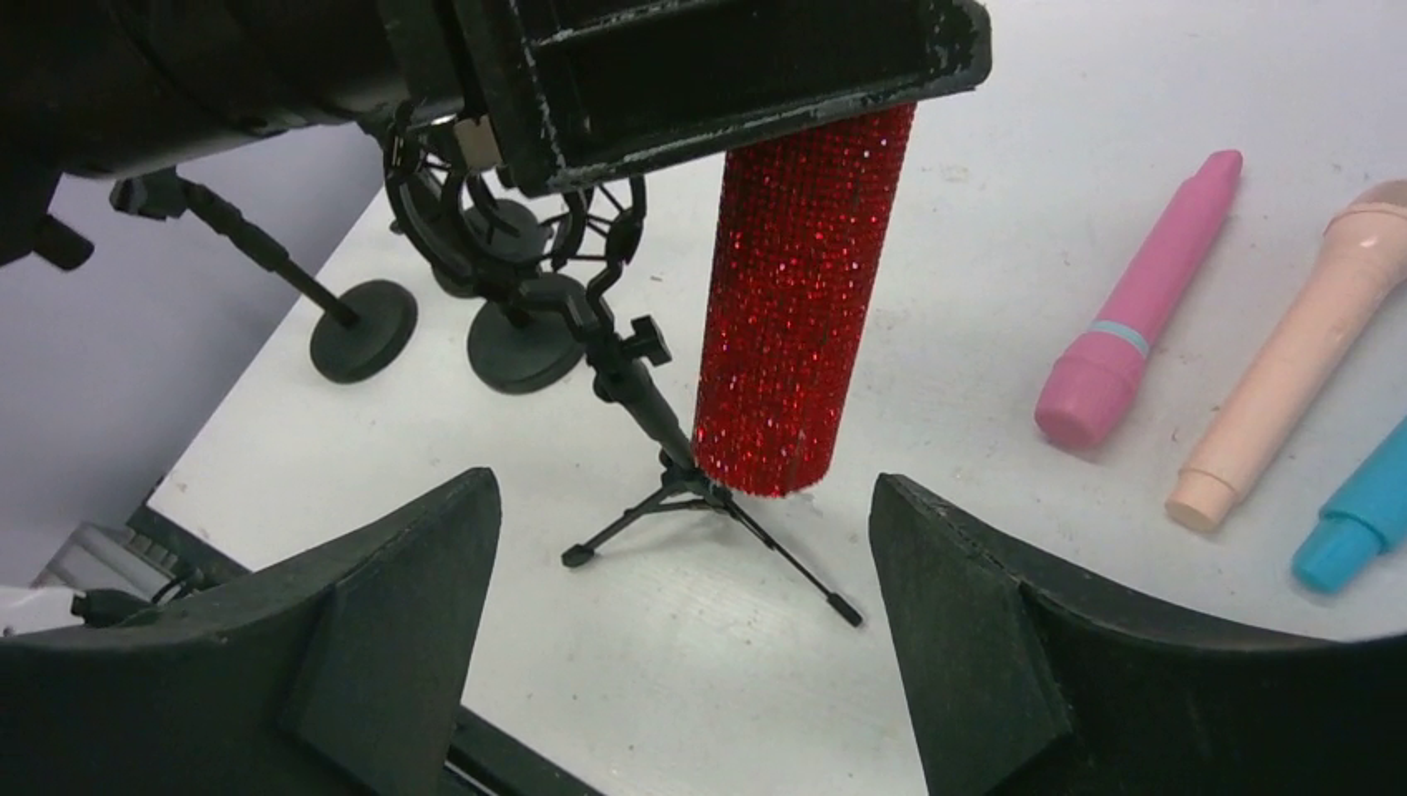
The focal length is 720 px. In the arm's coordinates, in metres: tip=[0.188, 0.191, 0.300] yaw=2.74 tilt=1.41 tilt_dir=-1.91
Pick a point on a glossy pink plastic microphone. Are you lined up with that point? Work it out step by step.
Glossy pink plastic microphone: pixel (1092, 388)
Where the gripper would land if lowered straight down: (866, 688)
Offset right in the image ≈ 0.146 m
Offset up in the image ≈ 0.146 m
Image right, in the arm's axes = (cos(yaw), sin(yaw)) = (cos(2.74), sin(2.74)) = (-0.920, 0.391)
Image up, in the arm's axes = (-sin(yaw), cos(yaw)) = (-0.391, -0.920)
Move = offset right × image right + offset up × image up = 0.146 × (-0.920, 0.391) + 0.146 × (-0.391, -0.920) = (-0.191, -0.077) m
Goal = tip + move = (0.188, 0.191) + (-0.191, -0.077) = (-0.003, 0.114) m
Length of the move = √((-0.191)² + (-0.077)²) = 0.206 m
Lined up (within 0.02 m)? 0.206 ≥ 0.02, so no
